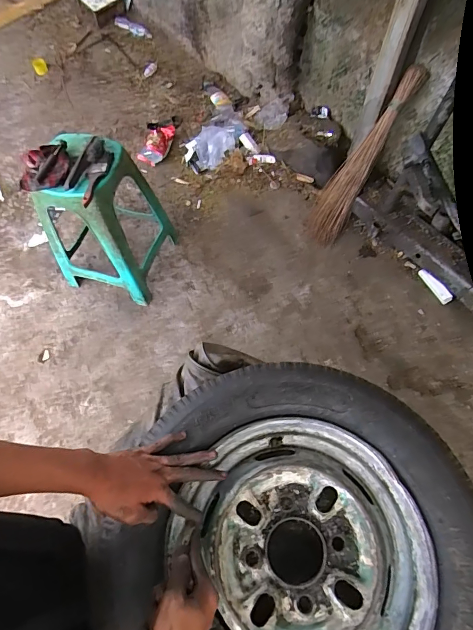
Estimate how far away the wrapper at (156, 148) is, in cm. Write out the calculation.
Endpoints: (169, 124), (147, 164)
True size ≈ 20.6 cm
Size in the image = sqrt((169 - 147)^2 + (164 - 124)^2) = 46 px
Focal length ≈ 390 px
Depth = focal length * true size / size in the image = 390 * 20.6 / 46 = 174.7 cm
